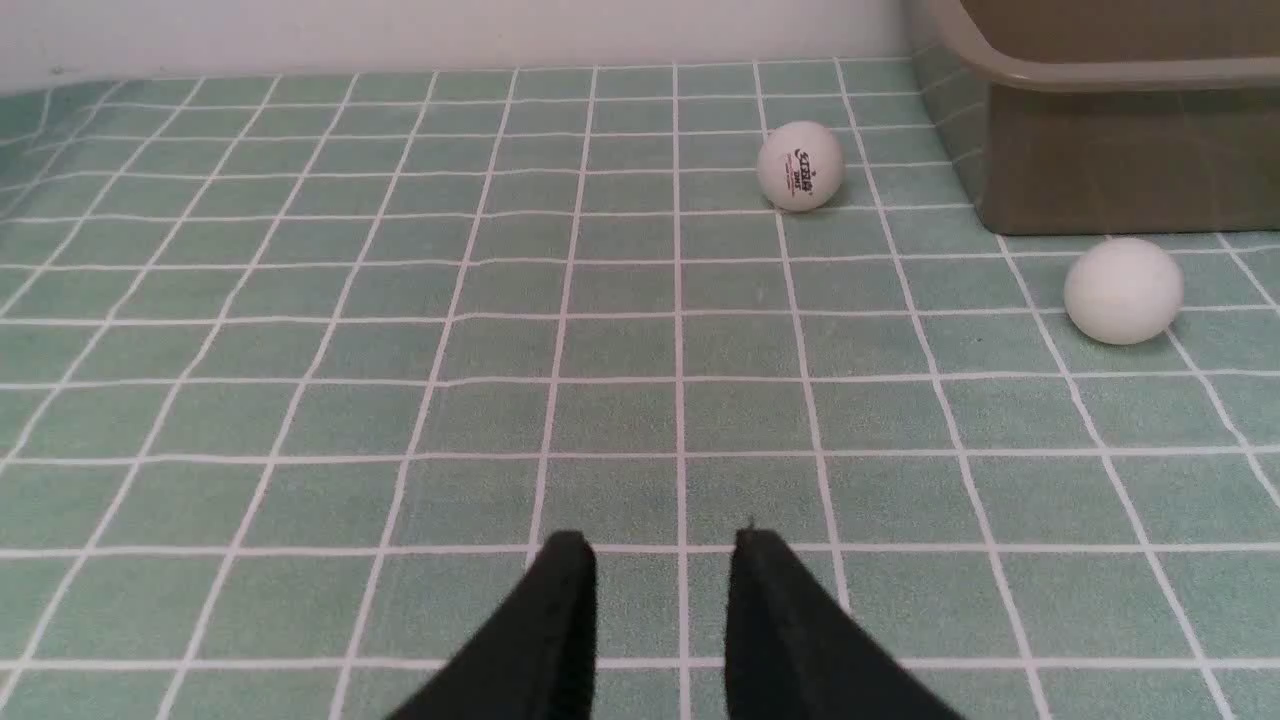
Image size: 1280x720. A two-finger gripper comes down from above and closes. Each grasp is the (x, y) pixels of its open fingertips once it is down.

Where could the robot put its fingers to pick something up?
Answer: [[1021, 320], [1202, 313]]

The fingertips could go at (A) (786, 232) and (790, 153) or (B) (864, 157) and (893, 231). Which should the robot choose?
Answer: A

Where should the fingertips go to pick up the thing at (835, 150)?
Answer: [[727, 171], [851, 225]]

